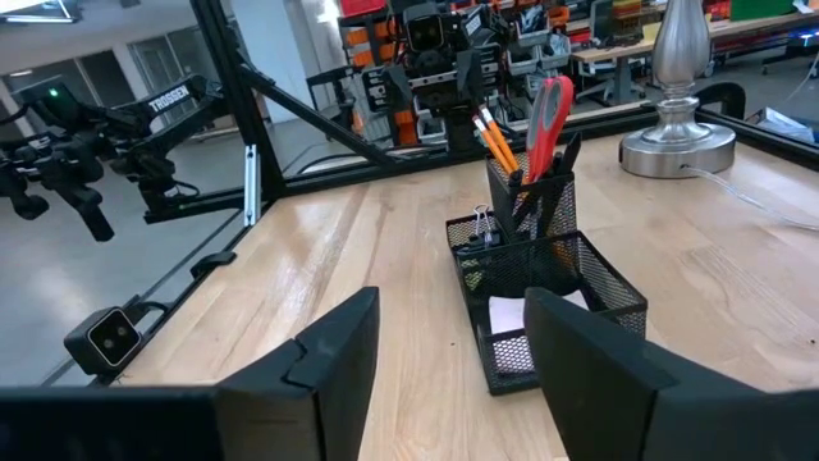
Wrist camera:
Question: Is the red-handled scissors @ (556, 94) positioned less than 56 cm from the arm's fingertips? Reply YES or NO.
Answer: YES

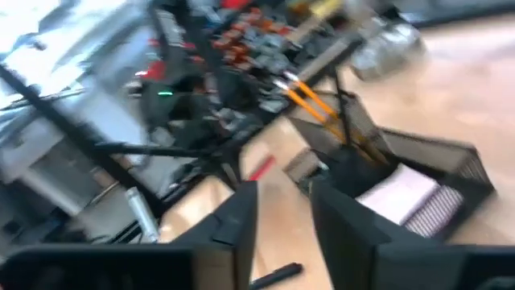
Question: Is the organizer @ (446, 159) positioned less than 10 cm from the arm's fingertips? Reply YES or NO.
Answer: NO

